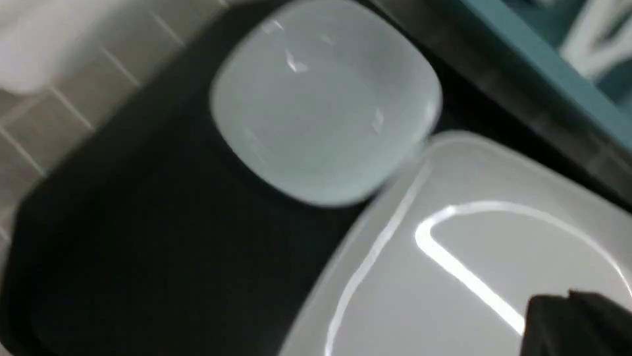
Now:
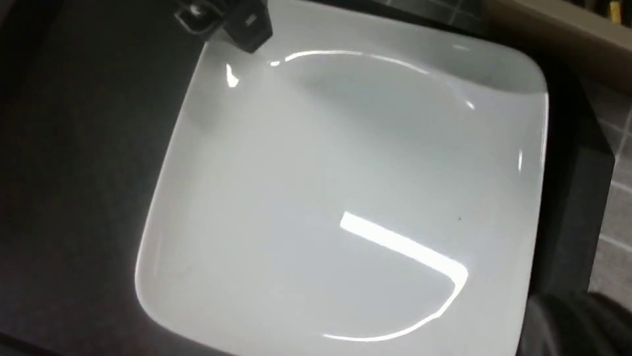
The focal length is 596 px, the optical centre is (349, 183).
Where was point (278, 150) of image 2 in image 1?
[433, 297]
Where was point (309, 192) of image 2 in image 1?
[451, 355]
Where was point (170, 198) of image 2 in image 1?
[312, 315]
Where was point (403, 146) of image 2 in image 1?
hidden
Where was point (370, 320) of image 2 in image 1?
out of view
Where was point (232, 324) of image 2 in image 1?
out of view
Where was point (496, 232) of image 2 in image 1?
out of view
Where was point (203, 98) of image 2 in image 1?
[377, 216]
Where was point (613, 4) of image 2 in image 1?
out of view
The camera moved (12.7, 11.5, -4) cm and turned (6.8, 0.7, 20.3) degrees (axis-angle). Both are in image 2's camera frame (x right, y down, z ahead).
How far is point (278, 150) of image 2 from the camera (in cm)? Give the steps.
Match in image 1: (433, 297)
Lens distortion: small
Without the rotation = (433, 297) rotated by (-6.8, -0.7, -20.3) degrees = (476, 334)
Shift in x = 476 - 278 = 198 px
Pixels from centre = 476 - 349 = 127 px
Depth = (focal length * move right - pixels from centre * move ahead) / shift = (596 * 12.7 - 127 * (-4)) / 198 = (7569.2 - (-508)) / 198 = 8077.2 / 198 = 40.8 cm
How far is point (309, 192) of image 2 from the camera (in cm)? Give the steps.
Match in image 1: (451, 355)
Lens distortion: small
Without the rotation = (451, 355) rotated by (-6.8, -0.7, -20.3) degrees = (515, 385)
Shift in x = 515 - 309 = 206 px
Pixels from centre = 515 - 349 = 166 px
Depth = (focal length * move right - pixels from centre * move ahead) / shift = (596 * 12.7 - 166 * (-4)) / 206 = (7569.2 - (-664)) / 206 = 8233.2 / 206 = 40.0 cm
